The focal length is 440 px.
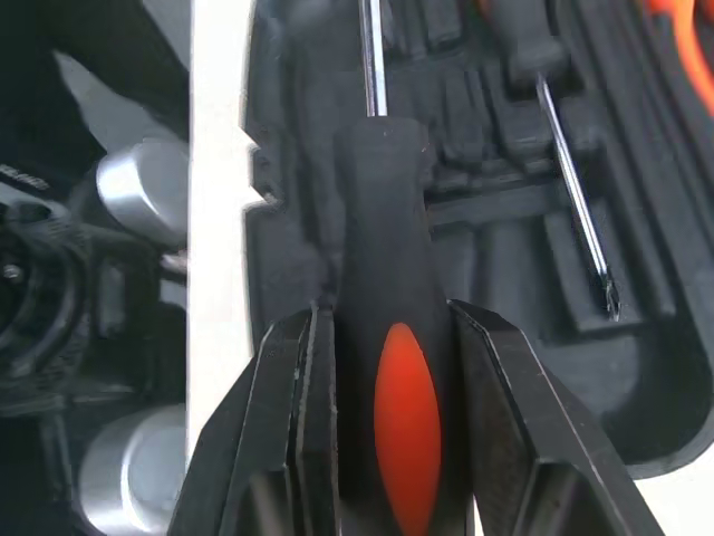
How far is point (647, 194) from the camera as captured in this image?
147 mm

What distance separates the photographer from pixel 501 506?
6.2 centimetres

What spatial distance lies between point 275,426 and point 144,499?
285mm

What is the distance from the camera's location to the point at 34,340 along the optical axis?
0.268m

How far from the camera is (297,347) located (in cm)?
7.3

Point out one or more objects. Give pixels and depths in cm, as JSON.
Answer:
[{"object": "screwdriver", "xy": [385, 223], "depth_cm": 8.5}]

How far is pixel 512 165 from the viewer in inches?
6.71

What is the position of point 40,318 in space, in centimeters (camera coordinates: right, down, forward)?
(-19.6, 3.5, 27.2)

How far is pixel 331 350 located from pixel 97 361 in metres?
0.279

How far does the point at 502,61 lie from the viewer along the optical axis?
0.598 feet

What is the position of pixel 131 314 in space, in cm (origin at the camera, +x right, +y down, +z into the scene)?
(-16.0, 3.6, 31.1)

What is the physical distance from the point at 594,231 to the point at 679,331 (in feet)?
0.136

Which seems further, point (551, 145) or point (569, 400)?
point (551, 145)

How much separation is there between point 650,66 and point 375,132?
134mm

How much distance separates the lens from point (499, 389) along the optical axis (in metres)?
0.064

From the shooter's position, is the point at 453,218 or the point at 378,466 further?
the point at 453,218

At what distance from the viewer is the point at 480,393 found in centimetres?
7.0

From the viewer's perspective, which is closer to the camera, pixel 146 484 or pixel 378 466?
pixel 378 466
